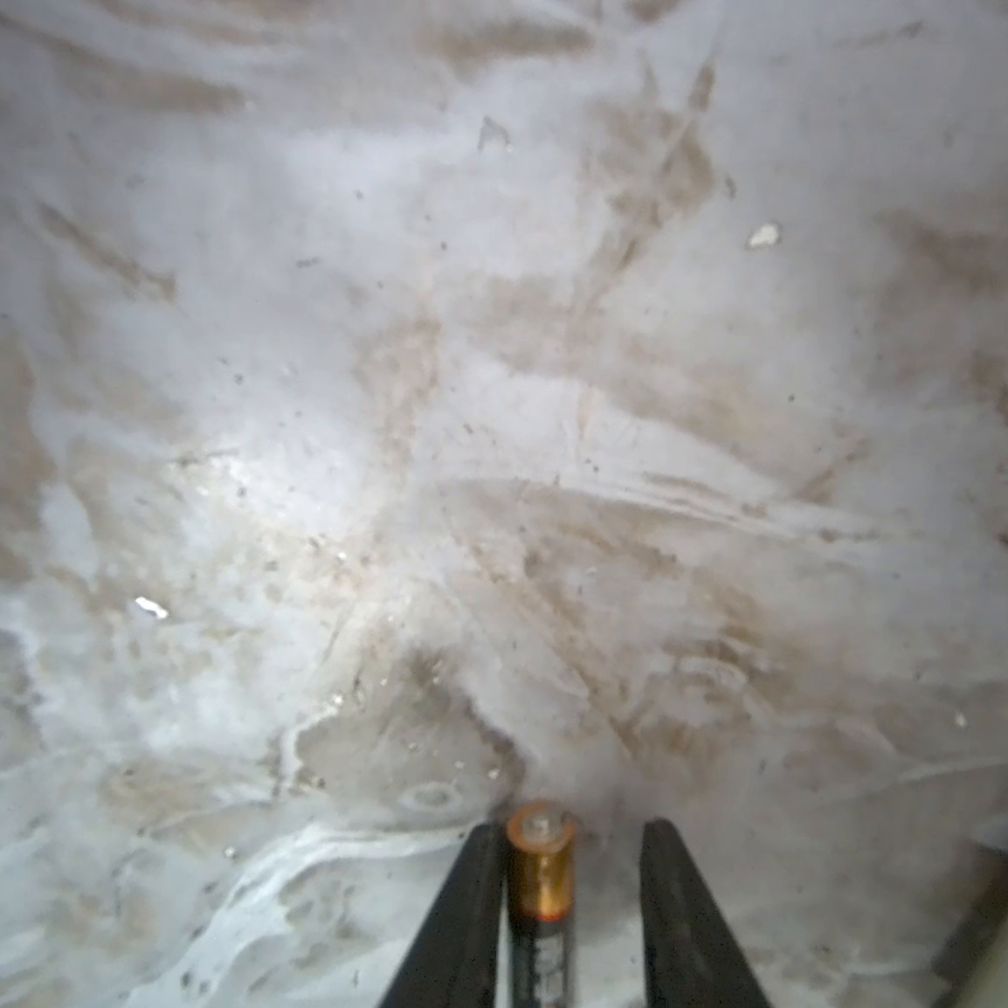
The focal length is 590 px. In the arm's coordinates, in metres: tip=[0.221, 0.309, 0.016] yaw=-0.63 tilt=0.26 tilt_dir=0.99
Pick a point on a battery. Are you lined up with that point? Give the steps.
Battery: at (543, 827)
Where the gripper would land: (567, 854)
Offset right in the image ≈ -0.003 m
Offset up in the image ≈ 0.008 m
Image right, in the arm's axes = (cos(yaw), sin(yaw)) = (cos(-0.63), sin(-0.63)) = (0.808, -0.589)
Image up, in the arm's axes = (-sin(yaw), cos(yaw)) = (0.589, 0.808)
Move = offset right × image right + offset up × image up = -0.003 × (0.808, -0.589) + 0.008 × (0.589, 0.808) = (0.002, 0.008) m
Goal = tip + move = (0.221, 0.309) + (0.002, 0.008) = (0.223, 0.317) m
Distance to move = √(0.002² + 0.008²) = 0.008 m
Lined up (within 0.02 m)? 0.008 < 0.02, so yes
